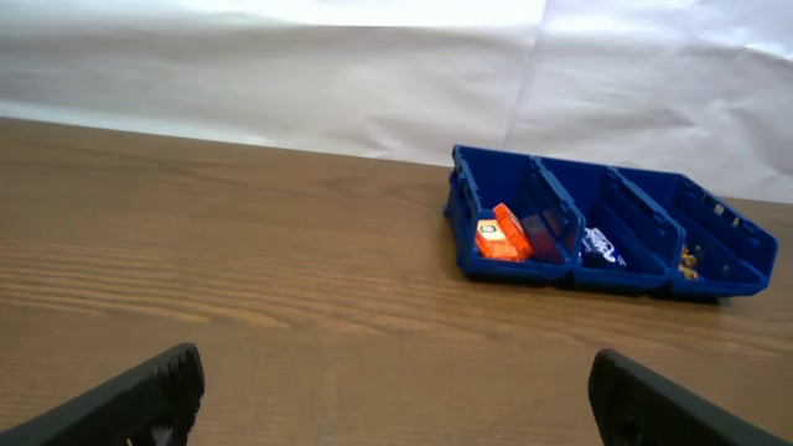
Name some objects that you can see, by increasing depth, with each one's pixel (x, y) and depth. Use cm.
- blue snack package: [597, 252]; 40.3 cm
- blue plastic bin: [649, 243]; 40.4 cm
- orange snack package: [491, 239]; 40.6 cm
- blue plastic bin: [737, 257]; 40.9 cm
- orange snack package: [508, 223]; 43.8 cm
- blue plastic bin: [480, 179]; 48.8 cm

